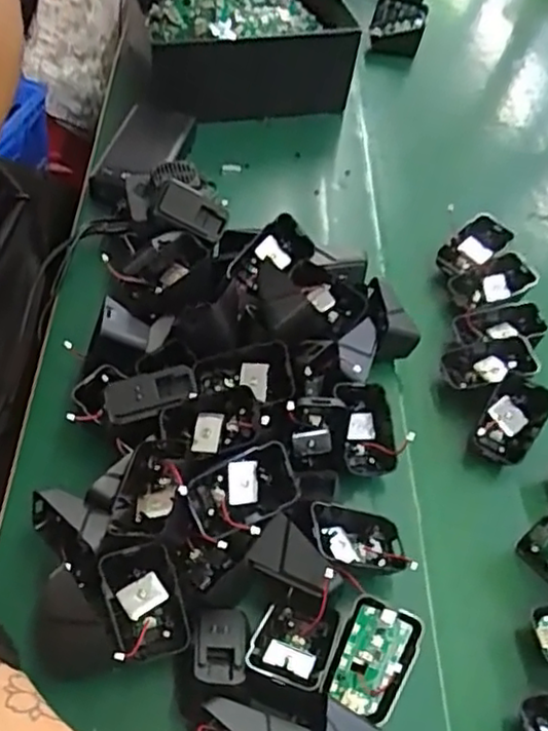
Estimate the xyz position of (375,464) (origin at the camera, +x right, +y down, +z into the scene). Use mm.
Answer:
(74, 77, 516)

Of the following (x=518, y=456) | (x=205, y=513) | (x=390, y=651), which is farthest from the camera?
(x=518, y=456)

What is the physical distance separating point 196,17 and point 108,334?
0.50 metres

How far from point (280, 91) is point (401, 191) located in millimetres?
324

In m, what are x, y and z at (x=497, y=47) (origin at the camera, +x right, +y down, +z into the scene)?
(0.378, -0.534, 1.405)

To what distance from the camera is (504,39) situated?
137.1cm

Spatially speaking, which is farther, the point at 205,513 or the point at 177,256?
the point at 177,256

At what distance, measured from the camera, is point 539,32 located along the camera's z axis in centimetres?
131.2

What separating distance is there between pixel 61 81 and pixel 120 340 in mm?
980

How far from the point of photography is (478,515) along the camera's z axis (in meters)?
0.53

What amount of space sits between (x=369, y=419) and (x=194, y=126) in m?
0.45

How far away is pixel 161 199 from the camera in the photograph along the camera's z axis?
0.63 m

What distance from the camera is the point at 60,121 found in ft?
4.48

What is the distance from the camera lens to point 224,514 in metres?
0.42

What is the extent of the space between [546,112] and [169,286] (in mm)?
940

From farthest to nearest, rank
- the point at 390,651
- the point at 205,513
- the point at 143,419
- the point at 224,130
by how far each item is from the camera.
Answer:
the point at 224,130 > the point at 143,419 > the point at 205,513 > the point at 390,651

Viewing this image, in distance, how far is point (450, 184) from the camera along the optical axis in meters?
1.12

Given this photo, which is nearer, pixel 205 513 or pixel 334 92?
pixel 205 513

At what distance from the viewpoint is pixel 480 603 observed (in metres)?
0.48

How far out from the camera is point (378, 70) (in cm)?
108.0

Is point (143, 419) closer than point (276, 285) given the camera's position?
Yes

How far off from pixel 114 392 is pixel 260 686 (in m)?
0.23

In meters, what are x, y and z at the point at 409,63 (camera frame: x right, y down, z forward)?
(0.176, -0.399, 1.080)
